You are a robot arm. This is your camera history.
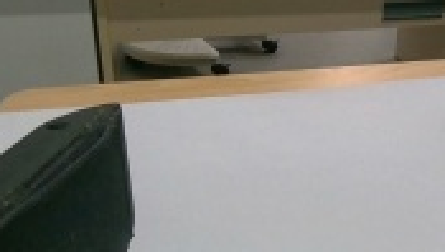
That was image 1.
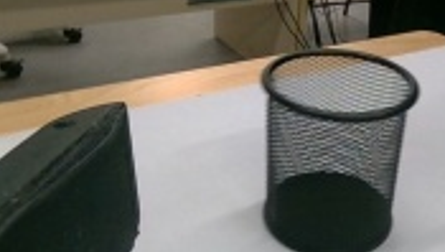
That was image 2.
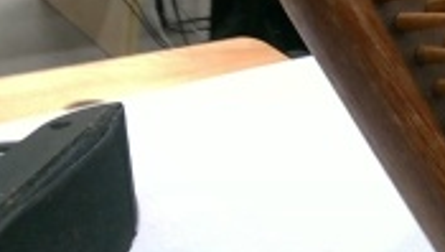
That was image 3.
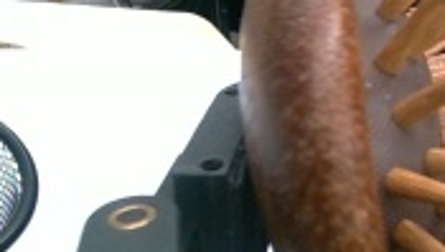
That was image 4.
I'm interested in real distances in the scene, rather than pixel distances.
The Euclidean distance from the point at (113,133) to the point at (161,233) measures 0.35 m.
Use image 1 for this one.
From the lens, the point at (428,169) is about 0.36 m away.
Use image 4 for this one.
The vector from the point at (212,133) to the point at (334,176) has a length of 0.03 m.
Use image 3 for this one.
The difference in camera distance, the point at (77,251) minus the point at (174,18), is -1.73 m.
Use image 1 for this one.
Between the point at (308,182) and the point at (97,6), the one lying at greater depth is the point at (97,6).
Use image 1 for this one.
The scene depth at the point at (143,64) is 2.12 m.
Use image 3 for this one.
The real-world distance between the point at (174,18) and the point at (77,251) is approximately 1.77 m.
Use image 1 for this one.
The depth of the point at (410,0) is 1.57 m.
